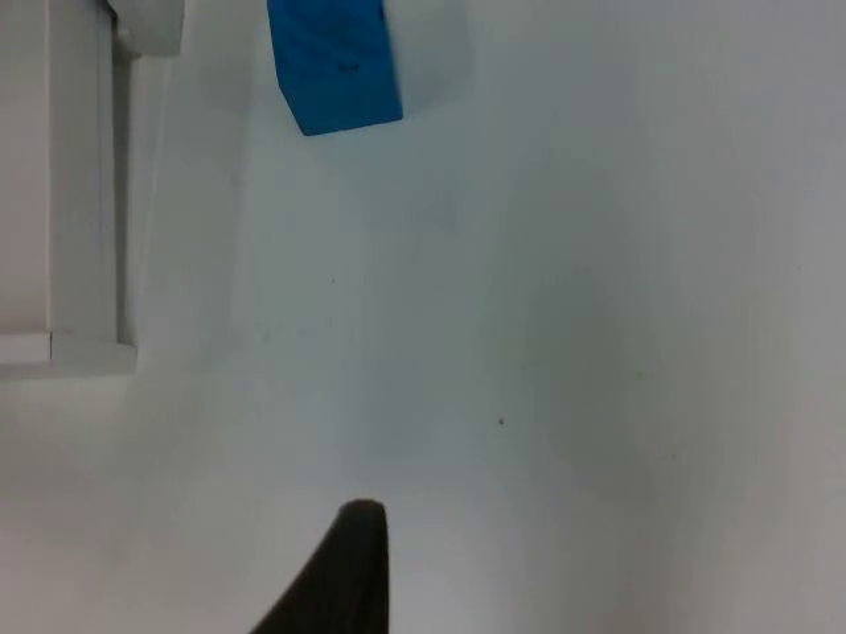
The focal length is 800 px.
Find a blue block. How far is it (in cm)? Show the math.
Position in the image: (333, 56)
Opposite edges: (276, 70), (390, 50)
Span in the image = √((390 - 276)² + (70 - 50)²) = 116 px
Actual span ≈ 5.0 cm
Depth = focal length · actual span / span in the image = 800 · 5.0 / 116 = 34.5 cm
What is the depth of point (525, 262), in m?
0.369
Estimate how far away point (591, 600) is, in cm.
33.5
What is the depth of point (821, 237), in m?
0.362
